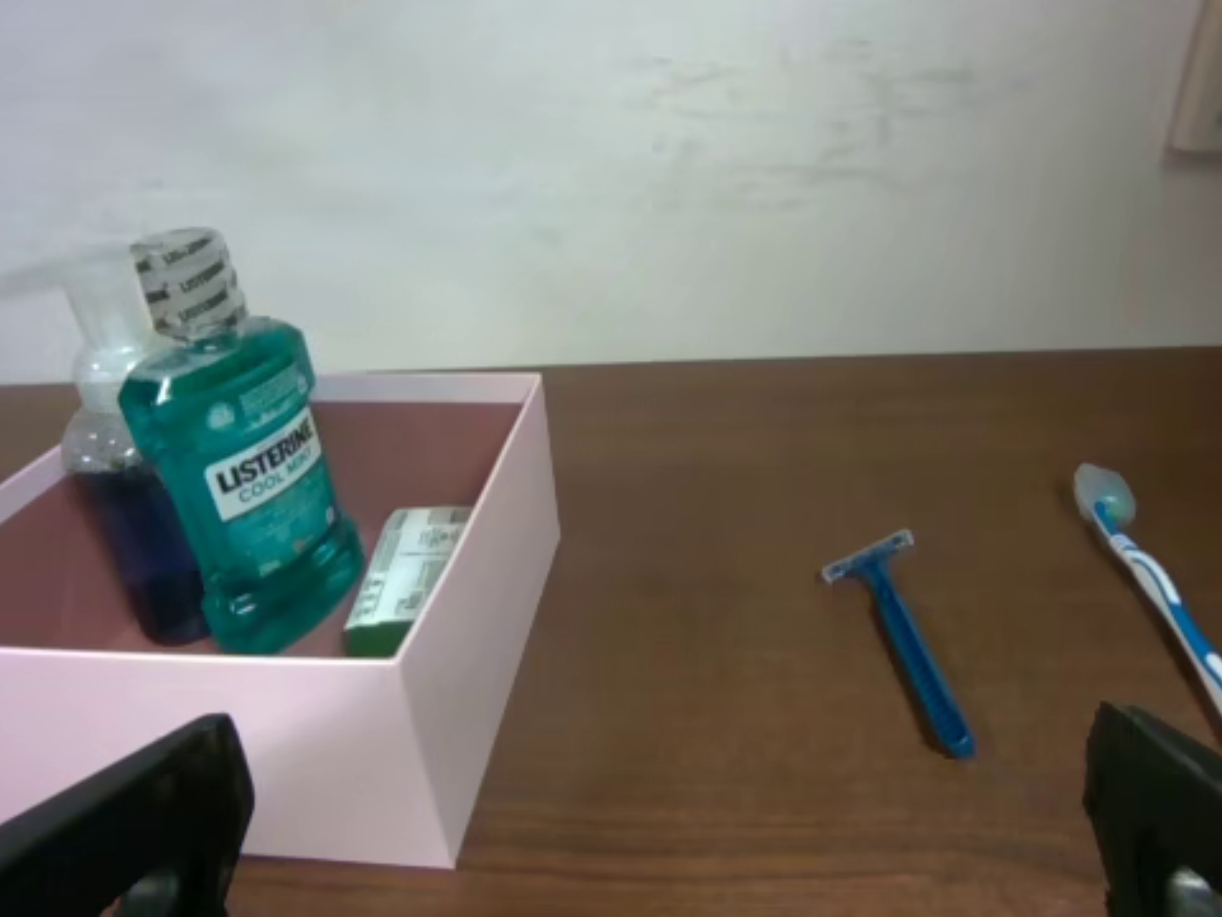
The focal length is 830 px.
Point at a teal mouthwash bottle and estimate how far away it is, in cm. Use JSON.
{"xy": [220, 393], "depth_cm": 30.7}
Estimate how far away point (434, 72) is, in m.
0.54
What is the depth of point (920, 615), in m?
0.37
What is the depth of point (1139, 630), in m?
0.35
